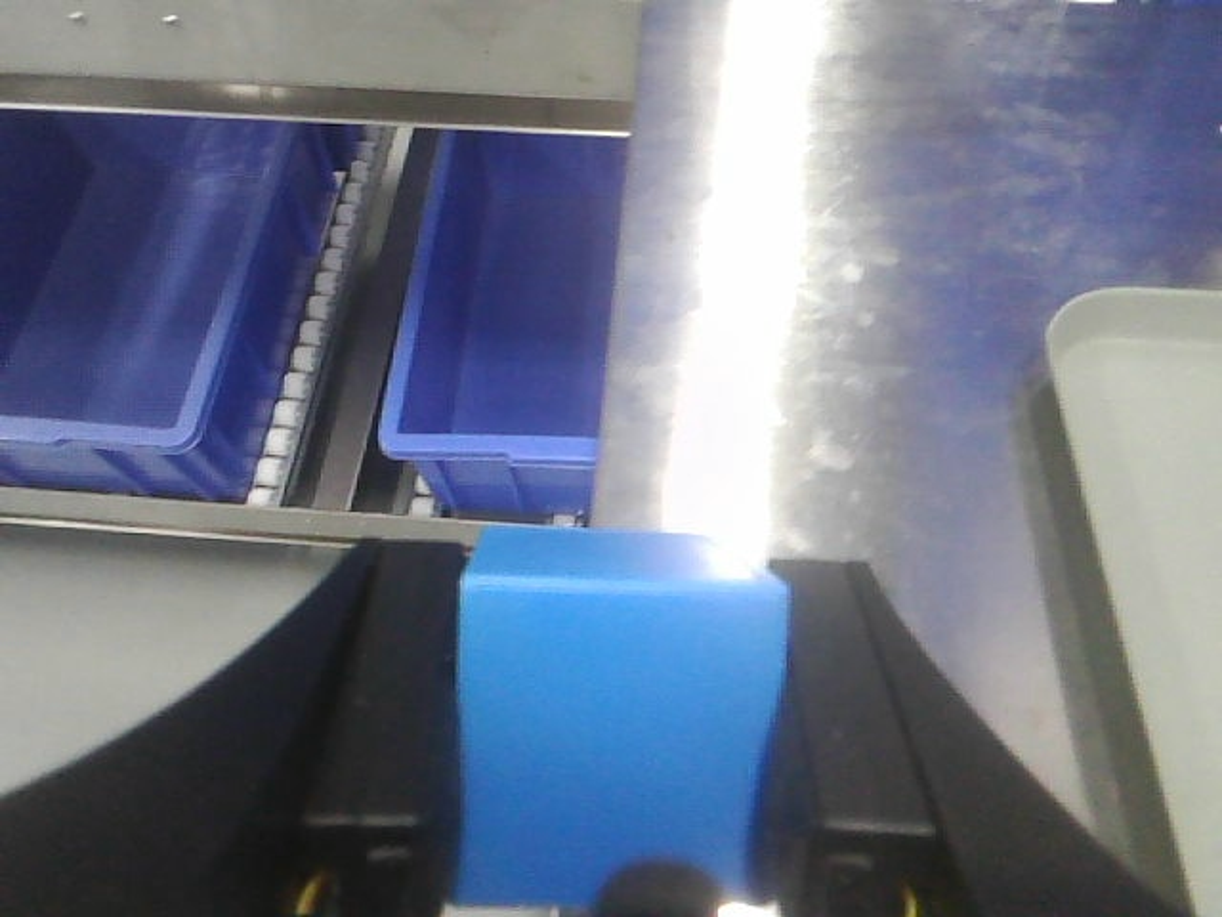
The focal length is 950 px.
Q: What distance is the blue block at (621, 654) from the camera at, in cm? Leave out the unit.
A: 9.4
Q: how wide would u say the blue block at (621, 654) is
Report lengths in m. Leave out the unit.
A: 0.031
